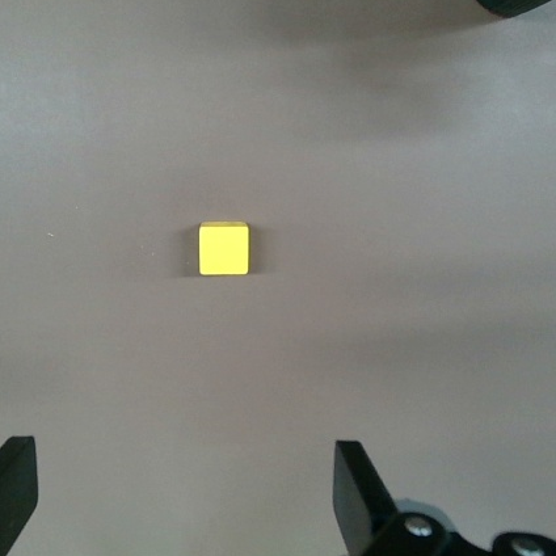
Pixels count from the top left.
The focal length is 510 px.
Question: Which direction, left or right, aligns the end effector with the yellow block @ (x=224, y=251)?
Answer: right

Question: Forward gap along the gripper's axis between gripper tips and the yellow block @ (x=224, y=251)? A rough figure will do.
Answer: roughly 360 mm

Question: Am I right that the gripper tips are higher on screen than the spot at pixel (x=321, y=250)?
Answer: no

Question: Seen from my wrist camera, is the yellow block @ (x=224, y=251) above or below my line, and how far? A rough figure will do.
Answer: 36 mm up

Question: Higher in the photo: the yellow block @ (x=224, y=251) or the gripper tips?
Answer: the yellow block @ (x=224, y=251)

